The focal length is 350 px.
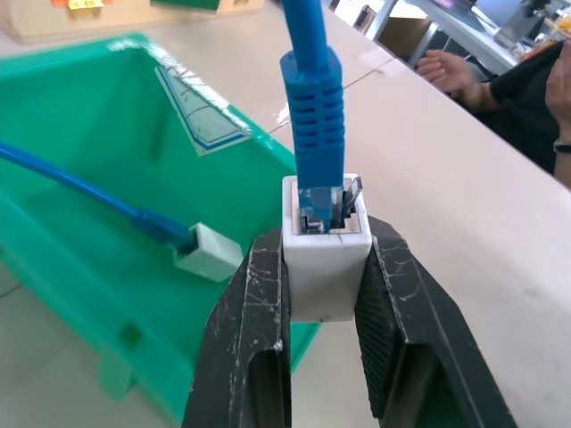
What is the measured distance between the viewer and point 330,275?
78 mm

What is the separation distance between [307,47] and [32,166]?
100 millimetres

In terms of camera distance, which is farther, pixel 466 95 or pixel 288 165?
pixel 466 95

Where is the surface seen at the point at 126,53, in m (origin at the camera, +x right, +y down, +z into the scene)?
(-0.081, -0.082, 0.178)

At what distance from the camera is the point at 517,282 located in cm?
32.3

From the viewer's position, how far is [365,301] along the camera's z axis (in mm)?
75

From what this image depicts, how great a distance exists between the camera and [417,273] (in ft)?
0.22

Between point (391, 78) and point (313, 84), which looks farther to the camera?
point (391, 78)

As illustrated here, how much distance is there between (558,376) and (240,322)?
0.31 metres

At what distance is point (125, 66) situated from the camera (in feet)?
0.59

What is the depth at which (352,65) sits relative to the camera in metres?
0.50

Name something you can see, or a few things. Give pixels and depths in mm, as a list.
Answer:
- pale block (207, 253): 177 mm
- white coupler (326, 253): 74 mm

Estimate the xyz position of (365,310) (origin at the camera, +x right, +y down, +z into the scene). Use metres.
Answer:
(0.017, 0.020, 0.075)

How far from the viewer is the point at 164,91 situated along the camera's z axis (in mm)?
187

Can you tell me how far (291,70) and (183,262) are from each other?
0.14 meters

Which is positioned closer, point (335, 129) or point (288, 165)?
point (335, 129)

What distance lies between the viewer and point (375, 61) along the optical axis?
54.0 cm

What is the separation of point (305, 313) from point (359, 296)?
0.56 inches
